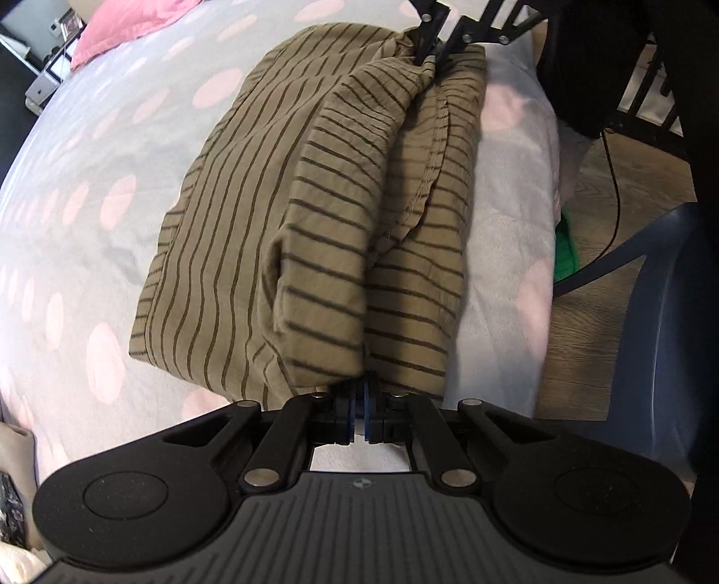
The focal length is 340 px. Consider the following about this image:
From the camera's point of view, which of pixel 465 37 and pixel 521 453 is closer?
pixel 521 453

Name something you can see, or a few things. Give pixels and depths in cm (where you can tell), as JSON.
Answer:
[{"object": "bed", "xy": [90, 148]}, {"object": "striped garment", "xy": [315, 193], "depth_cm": 14.6}]

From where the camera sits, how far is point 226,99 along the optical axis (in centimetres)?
30.8

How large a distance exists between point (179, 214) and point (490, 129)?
246 millimetres

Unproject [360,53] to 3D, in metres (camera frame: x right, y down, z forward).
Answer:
(-0.003, -0.205, 0.228)

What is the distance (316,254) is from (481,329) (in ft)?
0.38

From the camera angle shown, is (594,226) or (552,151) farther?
(594,226)

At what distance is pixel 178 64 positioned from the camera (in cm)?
38.5

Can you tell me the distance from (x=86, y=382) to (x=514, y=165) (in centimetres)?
43.8

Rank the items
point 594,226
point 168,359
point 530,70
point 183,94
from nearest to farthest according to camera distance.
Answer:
point 168,359 < point 530,70 < point 183,94 < point 594,226

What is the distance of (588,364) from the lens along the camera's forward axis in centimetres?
68.9

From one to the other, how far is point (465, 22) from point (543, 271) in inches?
8.49

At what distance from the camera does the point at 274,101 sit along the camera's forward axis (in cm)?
22.4

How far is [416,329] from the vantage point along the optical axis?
0.17m

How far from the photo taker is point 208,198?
0.20 m

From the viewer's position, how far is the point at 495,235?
209 millimetres

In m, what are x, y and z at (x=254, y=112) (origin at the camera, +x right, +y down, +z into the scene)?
(-0.087, -0.147, 0.226)

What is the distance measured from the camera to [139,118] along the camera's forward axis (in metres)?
0.36
